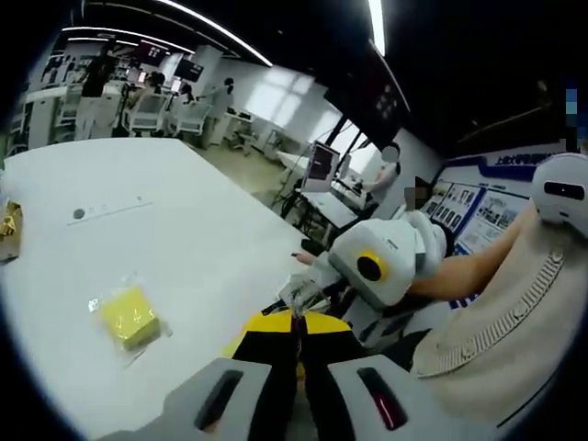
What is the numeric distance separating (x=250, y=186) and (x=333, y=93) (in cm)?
251.8

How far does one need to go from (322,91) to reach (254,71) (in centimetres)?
215.2

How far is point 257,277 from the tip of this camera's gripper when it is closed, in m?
0.379

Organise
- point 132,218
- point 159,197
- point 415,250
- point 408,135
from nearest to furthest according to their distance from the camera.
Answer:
point 415,250, point 132,218, point 159,197, point 408,135

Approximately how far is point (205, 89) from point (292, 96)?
3.009m

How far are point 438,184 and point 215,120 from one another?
4.547 meters

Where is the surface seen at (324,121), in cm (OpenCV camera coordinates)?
(62.7, -238.6, 424.0)

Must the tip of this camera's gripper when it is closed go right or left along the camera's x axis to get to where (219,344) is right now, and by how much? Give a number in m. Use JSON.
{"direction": "left", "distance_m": 0.141}

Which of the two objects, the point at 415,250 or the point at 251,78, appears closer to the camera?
the point at 415,250

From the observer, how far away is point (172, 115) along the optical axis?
86.43 inches

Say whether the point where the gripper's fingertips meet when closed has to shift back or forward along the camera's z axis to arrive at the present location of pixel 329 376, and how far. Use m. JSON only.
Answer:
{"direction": "back", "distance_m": 0.075}

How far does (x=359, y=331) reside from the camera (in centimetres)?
14.9

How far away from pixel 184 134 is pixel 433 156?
17.078ft

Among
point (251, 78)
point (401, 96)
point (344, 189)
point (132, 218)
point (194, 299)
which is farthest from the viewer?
point (251, 78)

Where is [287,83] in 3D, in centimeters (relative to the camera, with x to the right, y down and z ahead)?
(-30.5, -362.4, 419.9)

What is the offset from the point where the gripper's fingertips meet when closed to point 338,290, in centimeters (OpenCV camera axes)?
(4.0, 1.4, 4.6)

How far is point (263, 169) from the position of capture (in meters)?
4.041

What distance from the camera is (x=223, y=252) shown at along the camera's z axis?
48.4 centimetres

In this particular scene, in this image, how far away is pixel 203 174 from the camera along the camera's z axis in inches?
30.77

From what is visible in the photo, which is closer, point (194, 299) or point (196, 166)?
point (194, 299)

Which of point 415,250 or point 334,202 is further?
point 334,202

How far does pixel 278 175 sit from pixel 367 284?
14.015 feet

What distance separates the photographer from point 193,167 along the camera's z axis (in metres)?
0.781

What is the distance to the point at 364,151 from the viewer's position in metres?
4.161

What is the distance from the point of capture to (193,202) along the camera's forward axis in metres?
0.582

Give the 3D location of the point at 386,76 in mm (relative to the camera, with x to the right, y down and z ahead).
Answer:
(404, -665, 648)

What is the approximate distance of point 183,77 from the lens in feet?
7.382
